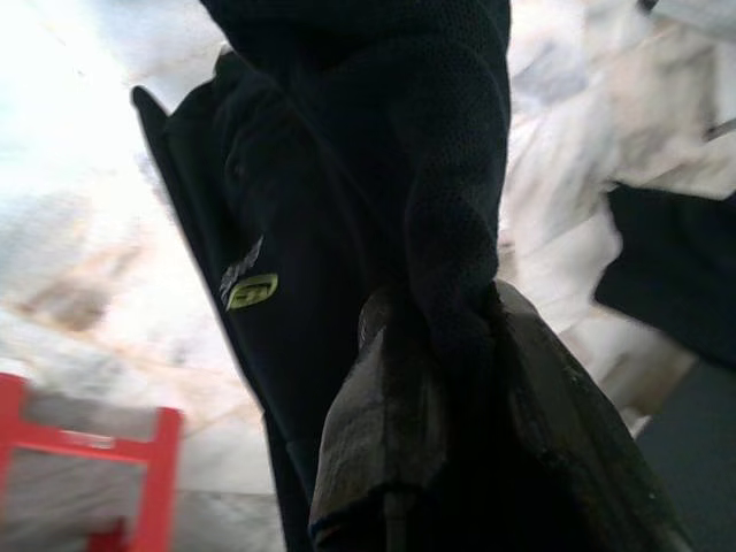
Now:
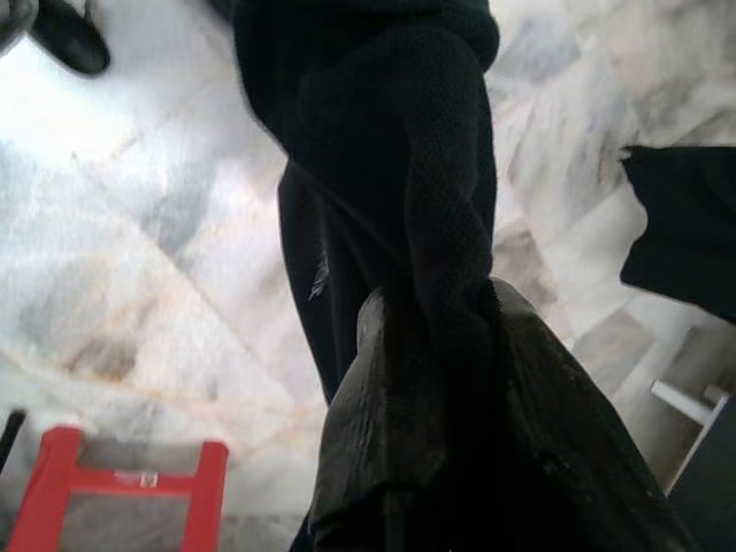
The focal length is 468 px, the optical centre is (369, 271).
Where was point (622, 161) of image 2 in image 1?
[605, 192]
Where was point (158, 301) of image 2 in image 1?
[141, 252]
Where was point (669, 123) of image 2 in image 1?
[643, 166]
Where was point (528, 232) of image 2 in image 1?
[509, 243]
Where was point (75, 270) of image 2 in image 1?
[55, 203]
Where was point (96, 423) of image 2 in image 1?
[44, 374]
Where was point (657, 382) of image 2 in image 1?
hidden
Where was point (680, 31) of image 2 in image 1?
[668, 85]
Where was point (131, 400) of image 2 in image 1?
[89, 354]
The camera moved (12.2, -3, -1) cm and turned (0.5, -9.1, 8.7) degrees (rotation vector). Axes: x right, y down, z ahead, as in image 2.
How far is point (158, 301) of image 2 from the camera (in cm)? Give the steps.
Match in image 1: (141, 252)
Lens distortion: small
With the camera's turn undone = (141, 252) rotated by (-0.5, 9.1, -8.7) degrees = (227, 284)
Shift in x = 227 - 158 = 69 px
Pixels from centre = 227 - 369 = -142 px
Depth = (focal length * move right - pixels from centre * move ahead) / shift = (468 * 12.2 - (-142) * (-1)) / 69 = (5709.6 - 142) / 69 = 5567.6 / 69 = 80.7 cm
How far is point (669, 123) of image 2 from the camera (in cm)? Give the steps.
Match in image 1: (643, 166)
Lens distortion: small
With the camera's turn undone = (643, 166) rotated by (-0.5, 9.1, -8.7) degrees = (731, 108)
Shift in x = 731 - 669 = 62 px
Pixels from centre = 731 - 369 = 362 px
Depth = (focal length * move right - pixels from centre * move ahead) / shift = (468 * 12.2 - 362 * (-1)) / 62 = (5709.6 - (-362)) / 62 = 6071.6 / 62 = 97.9 cm
